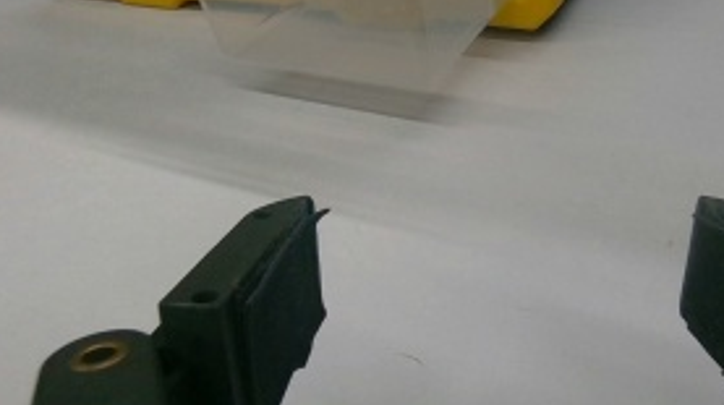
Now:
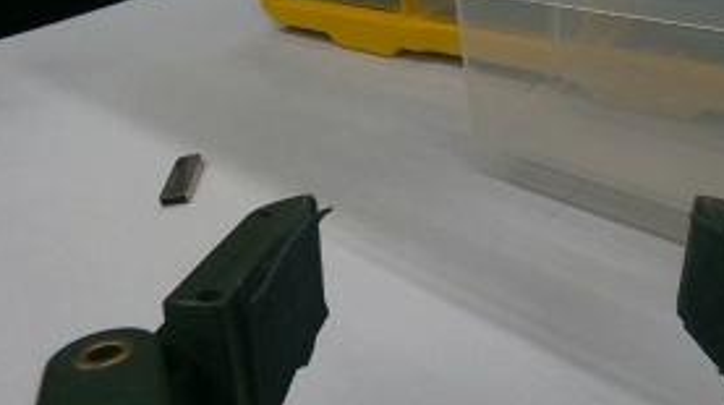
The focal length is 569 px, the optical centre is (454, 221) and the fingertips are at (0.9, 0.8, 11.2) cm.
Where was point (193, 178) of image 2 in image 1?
out of view
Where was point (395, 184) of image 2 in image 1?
[167, 105]
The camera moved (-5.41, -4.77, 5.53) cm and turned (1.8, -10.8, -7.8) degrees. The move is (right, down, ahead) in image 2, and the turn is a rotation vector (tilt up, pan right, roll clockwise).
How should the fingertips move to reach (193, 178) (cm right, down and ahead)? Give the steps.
Match in image 1: out of view, so can't triangulate
Estimated depth: about 25.9 cm
Right of the camera = (x - centre x) * depth / focal length = (193 - 454) * 25.9 / 569 = -11.9 cm
Down from the camera = (y - centre y) * depth / focal length = (178 - 221) * 25.9 / 569 = -2.0 cm
From the fingertips = (right, down, depth) - fingertips = (-11.9, -2.0, 25.9) - (0.9, 0.8, 11.2) = (-12.8, -2.8, 14.7) cm
Would the fingertips close on that exact spot? no
